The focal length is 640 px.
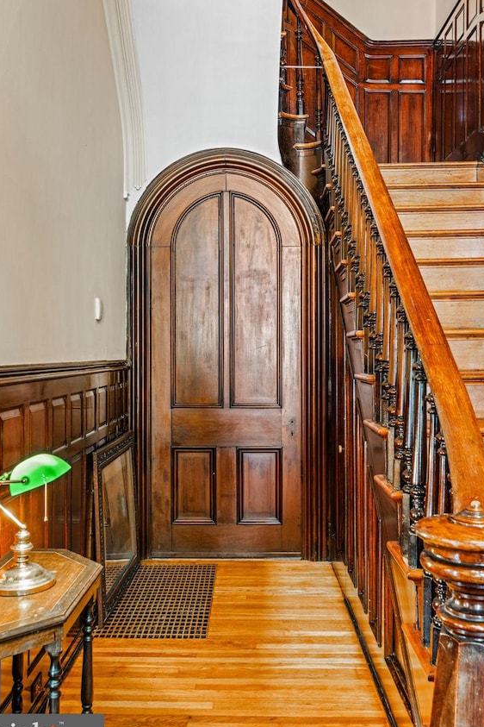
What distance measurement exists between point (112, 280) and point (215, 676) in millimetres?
2079

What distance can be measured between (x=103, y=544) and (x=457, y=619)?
236 cm

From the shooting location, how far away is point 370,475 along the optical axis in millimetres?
2763

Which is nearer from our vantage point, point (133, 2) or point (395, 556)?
point (395, 556)

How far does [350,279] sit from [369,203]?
60cm

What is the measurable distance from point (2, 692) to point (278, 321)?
2627mm

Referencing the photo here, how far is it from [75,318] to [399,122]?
3.86 metres

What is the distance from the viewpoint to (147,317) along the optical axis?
13.2ft

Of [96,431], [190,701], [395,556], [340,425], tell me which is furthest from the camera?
[340,425]

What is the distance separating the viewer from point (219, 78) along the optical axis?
12.4ft

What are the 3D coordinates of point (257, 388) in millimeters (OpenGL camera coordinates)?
(96, -158, -4061)

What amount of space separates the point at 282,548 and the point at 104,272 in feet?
6.71

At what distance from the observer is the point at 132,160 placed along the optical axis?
3.91m

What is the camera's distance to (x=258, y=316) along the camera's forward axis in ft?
13.3

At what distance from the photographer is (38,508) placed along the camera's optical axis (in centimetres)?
235

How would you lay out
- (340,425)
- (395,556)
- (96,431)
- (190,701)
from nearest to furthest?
(395,556), (190,701), (96,431), (340,425)

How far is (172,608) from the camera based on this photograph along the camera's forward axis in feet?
10.7

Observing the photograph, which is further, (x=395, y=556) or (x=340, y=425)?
(x=340, y=425)

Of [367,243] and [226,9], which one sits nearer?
[367,243]

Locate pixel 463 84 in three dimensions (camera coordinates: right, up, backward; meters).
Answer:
(1.57, 1.96, -4.43)

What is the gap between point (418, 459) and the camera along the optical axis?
70.5 inches

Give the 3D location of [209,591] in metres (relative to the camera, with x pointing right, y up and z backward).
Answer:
(-0.18, -1.23, -3.50)

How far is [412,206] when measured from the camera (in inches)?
135
